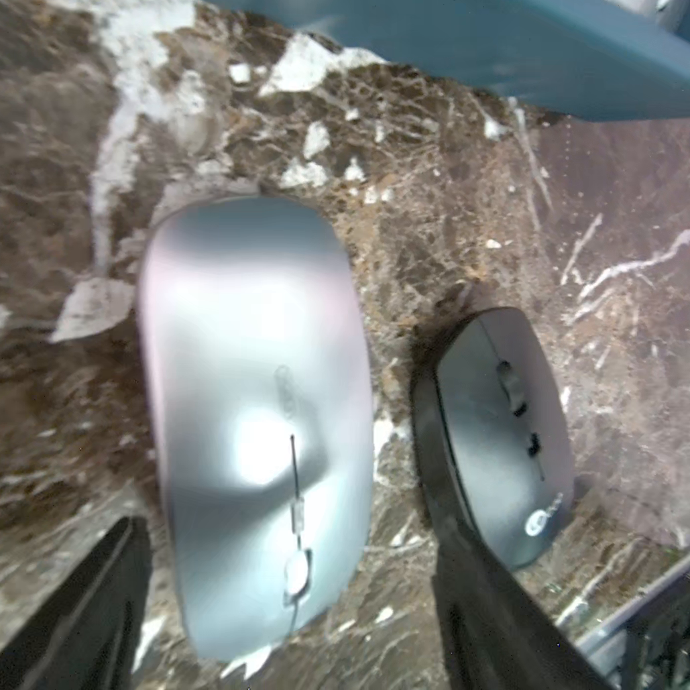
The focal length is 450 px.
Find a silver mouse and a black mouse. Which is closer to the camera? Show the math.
Silver mouse: pixel (249, 316), depth ≈ 10.0 cm
Black mouse: pixel (490, 431), depth ≈ 14.6 cm
Comparison: 10.0 < 14.6
Closer: silver mouse
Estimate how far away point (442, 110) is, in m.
0.147
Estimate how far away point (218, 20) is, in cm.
10.8
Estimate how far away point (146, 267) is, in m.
0.096
